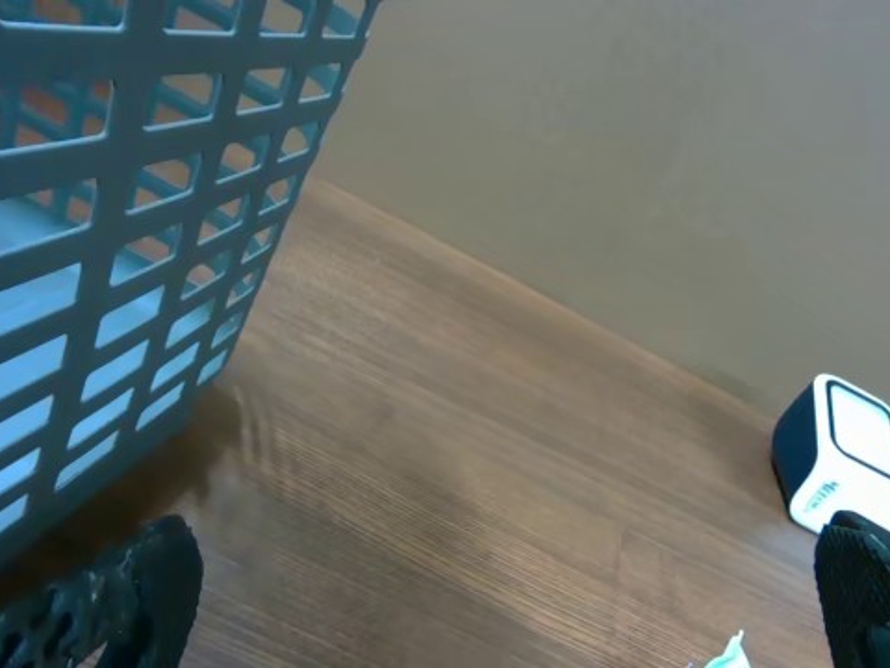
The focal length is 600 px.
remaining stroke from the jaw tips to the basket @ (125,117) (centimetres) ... 6.6
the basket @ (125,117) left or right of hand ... left
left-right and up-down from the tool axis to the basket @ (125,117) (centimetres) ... left by 8.3 and up by 5.8
